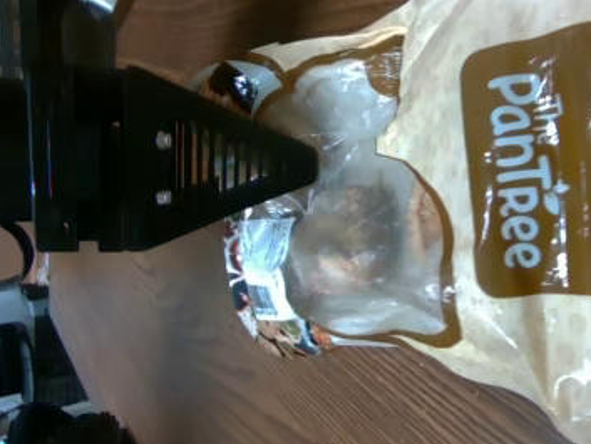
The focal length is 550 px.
Figure out whether pixel (158, 389) or pixel (560, 227) is nearer the camera. Answer: Pixel (560, 227).
How far does the camera sit from pixel (308, 433)? A rough figure will do. Answer: 281 mm.
If I drew a straight line from pixel (349, 118) to pixel (493, 287), how long would it be? A rough figure will do. Answer: 92 mm.
Farther one, pixel (493, 287) or pixel (349, 118)? Answer: Pixel (349, 118).
